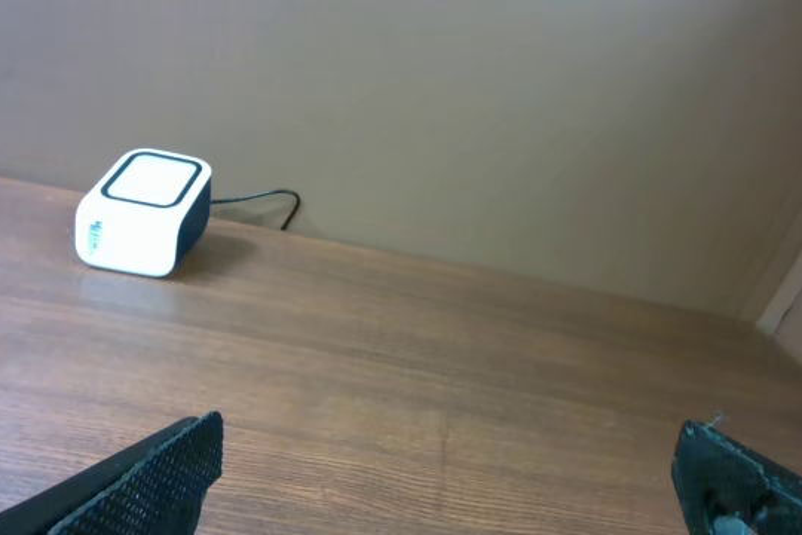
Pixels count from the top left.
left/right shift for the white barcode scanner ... Left: 279 mm.
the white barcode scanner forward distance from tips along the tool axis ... 345 mm.
